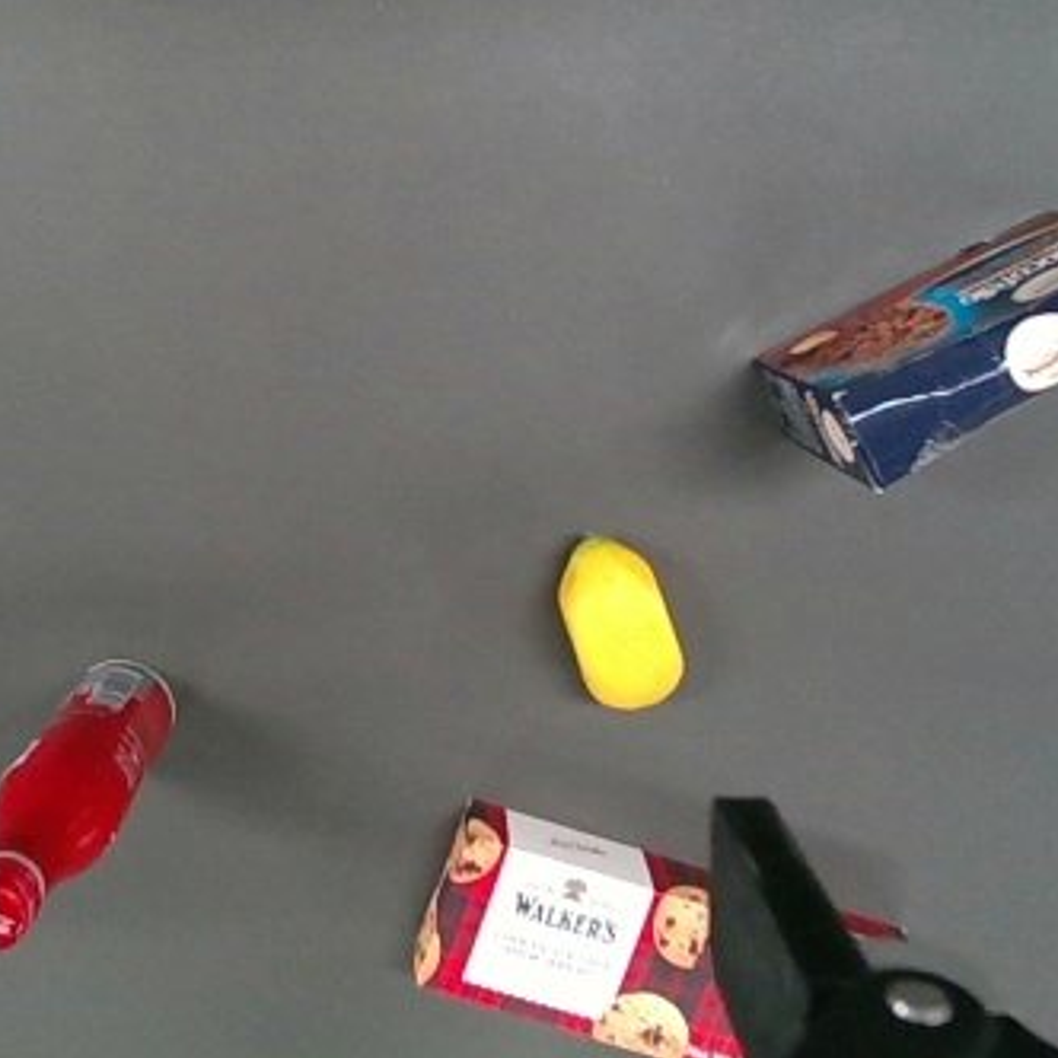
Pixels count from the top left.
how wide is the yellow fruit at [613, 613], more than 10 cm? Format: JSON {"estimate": false}
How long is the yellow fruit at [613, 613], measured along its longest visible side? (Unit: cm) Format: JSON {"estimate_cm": 8.2}
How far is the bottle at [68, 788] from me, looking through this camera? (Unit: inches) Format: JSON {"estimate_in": 19.4}
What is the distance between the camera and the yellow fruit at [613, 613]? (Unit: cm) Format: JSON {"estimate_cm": 56.0}
